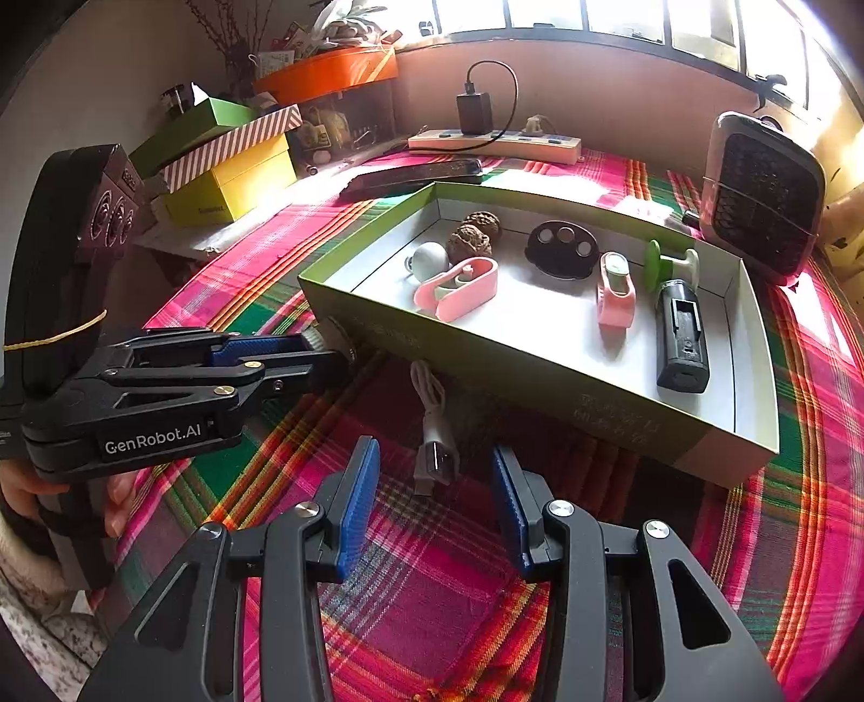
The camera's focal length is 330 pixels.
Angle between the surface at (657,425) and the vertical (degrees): 1
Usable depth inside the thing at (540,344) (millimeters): 36
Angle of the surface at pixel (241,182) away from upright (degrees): 6
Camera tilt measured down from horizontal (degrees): 47
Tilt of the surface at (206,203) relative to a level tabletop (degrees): 89
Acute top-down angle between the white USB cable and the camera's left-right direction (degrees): 88
